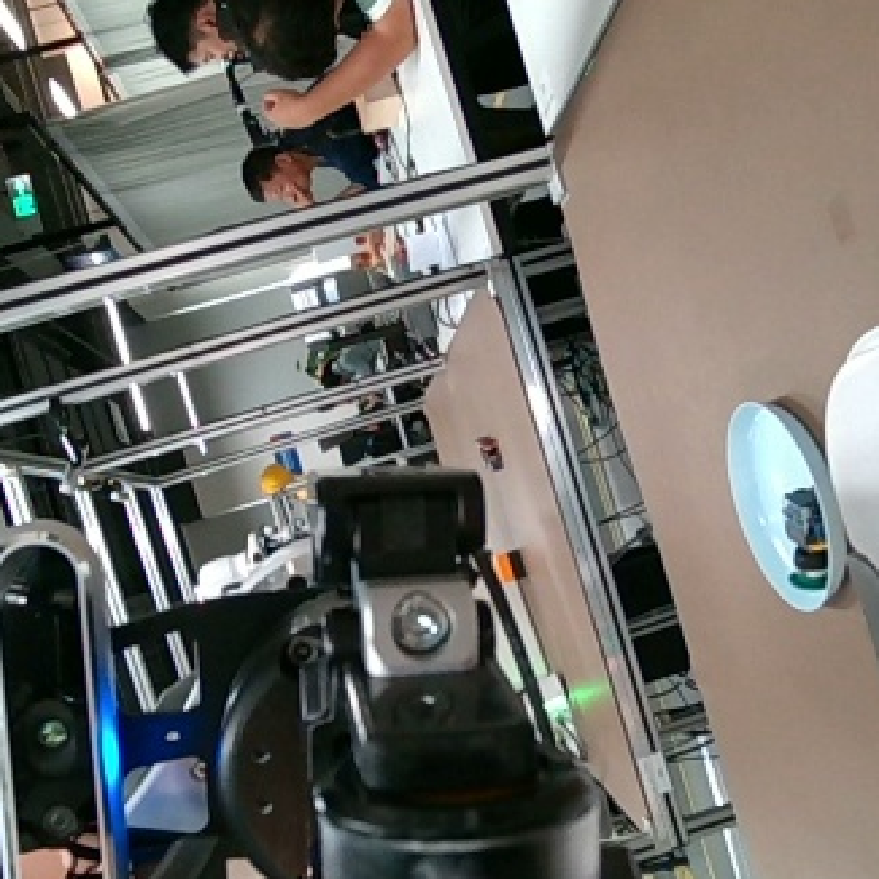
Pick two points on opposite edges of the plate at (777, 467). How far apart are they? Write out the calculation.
True size ≈ 17.8 cm
Edge pixels: (760, 405), (814, 611)
Size in pixels = sqrt((814 - 760)^2 + (611 - 405)^2) = 213 px
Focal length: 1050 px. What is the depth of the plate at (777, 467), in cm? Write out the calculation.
Distance from the camera = focal length * true size / size in pixels = 1050 * 17.8 / 213 = 87.7 cm
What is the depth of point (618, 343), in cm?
130.0
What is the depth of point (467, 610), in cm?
15.7
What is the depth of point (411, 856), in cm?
13.0
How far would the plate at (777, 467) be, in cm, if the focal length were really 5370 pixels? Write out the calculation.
Distance from the camera = focal length * true size / size in pixels = 5370 * 17.8 / 213 = 448.8 cm
